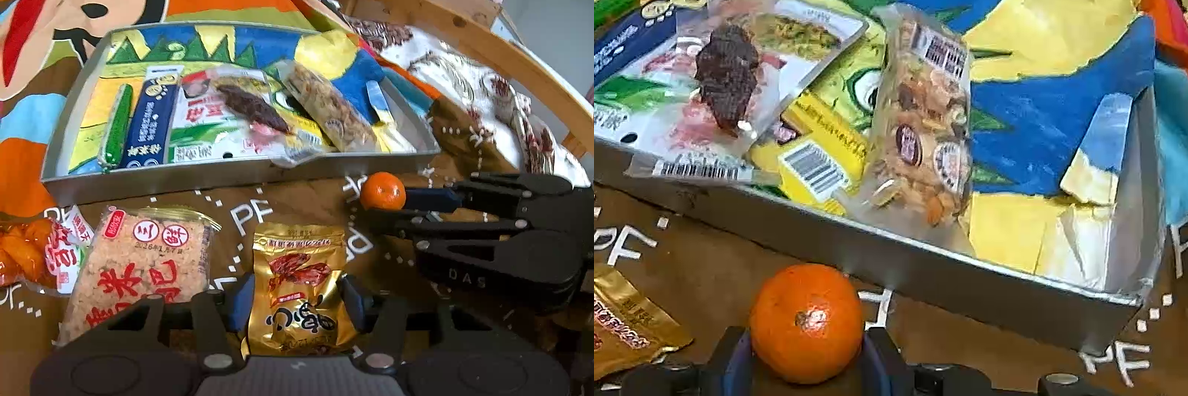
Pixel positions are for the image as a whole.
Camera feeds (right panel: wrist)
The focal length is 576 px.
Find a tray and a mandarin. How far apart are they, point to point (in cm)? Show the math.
Tray: at (955, 259), depth ≈ 17.3 cm
Mandarin: at (807, 323), depth ≈ 13.9 cm
Offset across the image ≈ 4.7 cm
Depth offset = 17.3 − 13.9 = 3.4 cm
Distance = √(offset across the image² + depth offset²) = √(4.7² + 3.4²) = 5.8 cm
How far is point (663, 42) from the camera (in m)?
0.292
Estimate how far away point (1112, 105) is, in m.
0.249
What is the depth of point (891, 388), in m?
0.107
